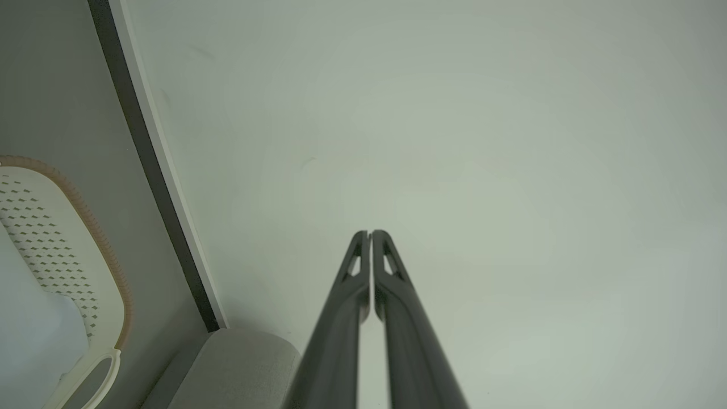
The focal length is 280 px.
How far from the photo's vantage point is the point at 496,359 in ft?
2.996

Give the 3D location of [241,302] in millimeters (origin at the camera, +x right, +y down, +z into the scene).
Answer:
(-360, 251, 809)

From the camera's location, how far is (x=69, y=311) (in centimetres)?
38.3

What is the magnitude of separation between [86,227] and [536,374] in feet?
4.140

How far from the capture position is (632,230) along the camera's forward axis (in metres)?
0.646

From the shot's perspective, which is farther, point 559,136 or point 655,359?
point 655,359

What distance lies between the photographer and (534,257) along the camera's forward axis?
0.704 meters

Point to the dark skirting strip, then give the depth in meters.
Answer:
(153, 188), 0.623 meters

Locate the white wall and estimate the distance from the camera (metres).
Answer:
[454,141], 0.570 metres

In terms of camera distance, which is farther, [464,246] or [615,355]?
[615,355]

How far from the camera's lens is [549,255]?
0.700 meters

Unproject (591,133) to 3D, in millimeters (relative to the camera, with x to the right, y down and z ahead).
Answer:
(467, -172, 549)

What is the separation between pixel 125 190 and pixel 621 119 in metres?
1.024

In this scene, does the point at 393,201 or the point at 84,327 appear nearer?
the point at 84,327

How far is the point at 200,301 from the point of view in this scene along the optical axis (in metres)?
0.799

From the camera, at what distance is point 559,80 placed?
507 mm

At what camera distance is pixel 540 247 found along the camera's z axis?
2.262 feet

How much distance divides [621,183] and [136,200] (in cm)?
107.1

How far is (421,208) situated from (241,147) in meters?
0.421
